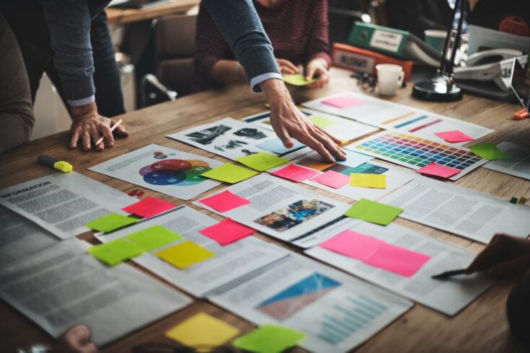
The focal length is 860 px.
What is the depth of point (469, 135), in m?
1.742
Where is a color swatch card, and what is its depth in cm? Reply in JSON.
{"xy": [417, 153], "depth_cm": 163.6}
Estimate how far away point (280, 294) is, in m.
1.171
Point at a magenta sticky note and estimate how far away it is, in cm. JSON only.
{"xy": [352, 244], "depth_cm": 128.8}
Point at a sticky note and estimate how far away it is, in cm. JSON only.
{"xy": [202, 331], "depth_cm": 110.5}
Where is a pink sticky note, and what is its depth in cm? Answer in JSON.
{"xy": [397, 260], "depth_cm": 125.0}
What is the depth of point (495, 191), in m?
1.470
